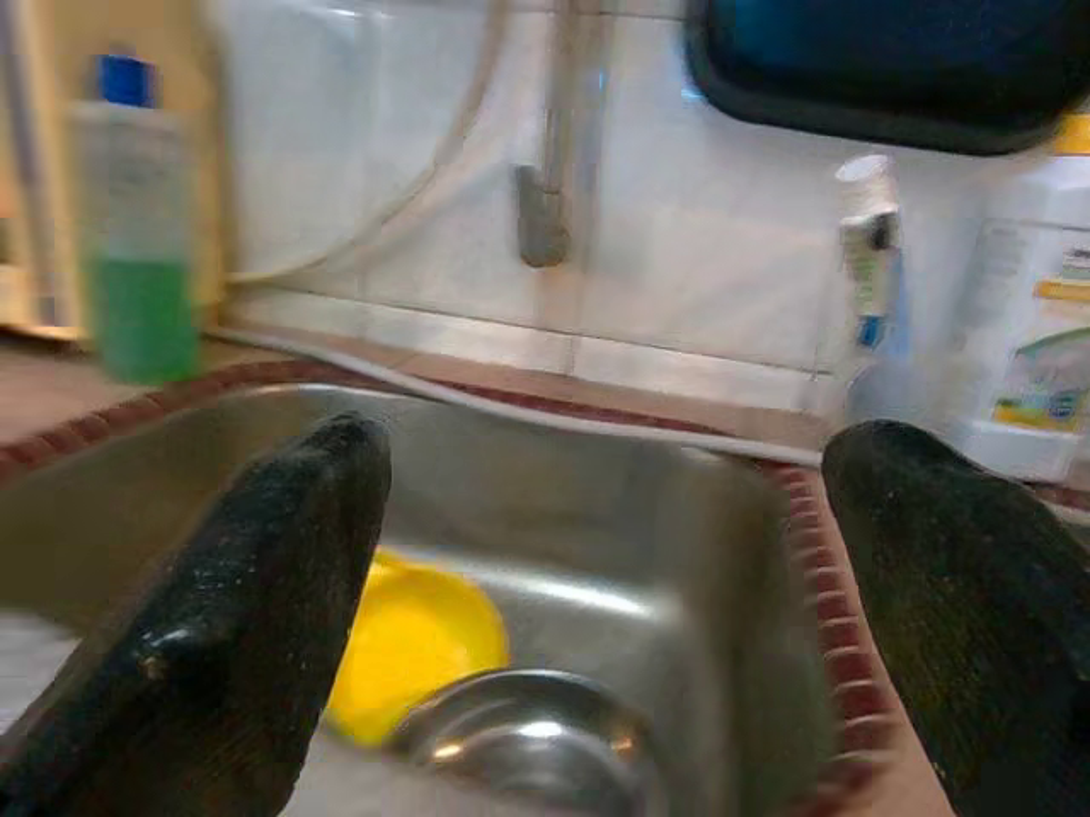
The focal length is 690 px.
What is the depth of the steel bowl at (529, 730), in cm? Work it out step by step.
Physical size: about 13.7 cm
Edge pixels: (429, 697), (660, 774)
Size in pixels = sqrt((660 - 429)^2 + (774 - 697)^2) = 243 px
Depth = focal length * physical size / size in pixels = 690 * 13.7 / 243 = 38.9 cm
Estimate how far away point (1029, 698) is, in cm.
6.1
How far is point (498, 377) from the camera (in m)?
0.546
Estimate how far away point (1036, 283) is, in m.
0.410
